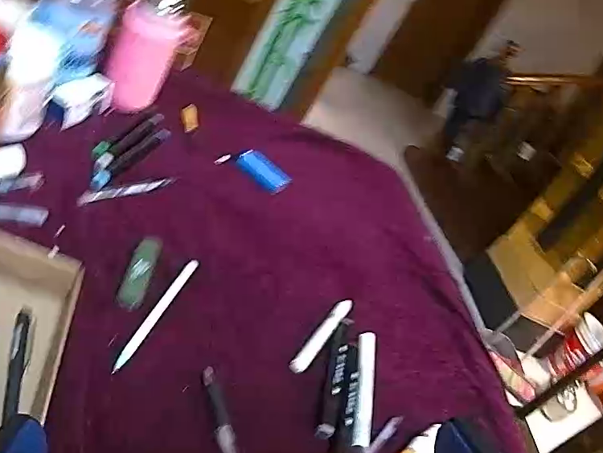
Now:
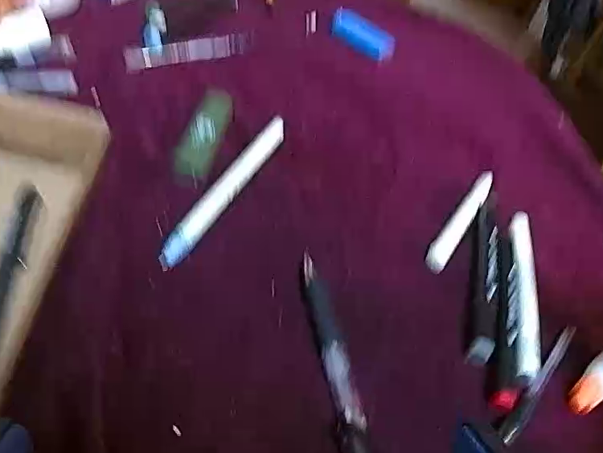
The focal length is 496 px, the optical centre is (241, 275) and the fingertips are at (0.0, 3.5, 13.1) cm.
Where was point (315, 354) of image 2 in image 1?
[211, 431]
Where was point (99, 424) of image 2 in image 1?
out of view
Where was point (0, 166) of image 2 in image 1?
out of view
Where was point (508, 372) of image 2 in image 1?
[344, 446]
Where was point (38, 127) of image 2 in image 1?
[28, 263]
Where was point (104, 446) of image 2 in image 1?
out of view
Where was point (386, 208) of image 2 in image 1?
[267, 327]
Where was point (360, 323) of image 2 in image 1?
[242, 412]
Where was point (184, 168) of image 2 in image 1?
[126, 299]
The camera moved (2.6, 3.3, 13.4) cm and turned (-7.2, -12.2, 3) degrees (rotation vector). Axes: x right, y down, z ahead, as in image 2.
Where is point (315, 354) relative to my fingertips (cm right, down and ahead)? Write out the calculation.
Match in image 1: (211, 431)
Lens distortion: too large to triangulate
Depth by eye ~ 23.7 cm
Right of the camera = (x - centre x) * depth / focal length = (315 - 241) * 23.7 / 496 = 3.5 cm
Down from the camera = (y - centre y) * depth / focal length = (354 - 275) * 23.7 / 496 = 3.8 cm
Offset = (right, down, depth) - fingertips = (3.5, 3.8, 23.7) - (0.0, 3.5, 13.1) = (3.5, 0.3, 10.6) cm
Between the fingers? no
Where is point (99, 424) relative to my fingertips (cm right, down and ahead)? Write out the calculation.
Match in image 1: out of view, so can't triangulate
Depth by eye ~ 18.8 cm
Right of the camera ~ -5.7 cm
Down from the camera ~ 6.0 cm
Offset = (right, down, depth) - fingertips = (-5.7, 6.0, 18.8) - (0.0, 3.5, 13.1) = (-5.7, 2.5, 5.7) cm
Between the fingers? no
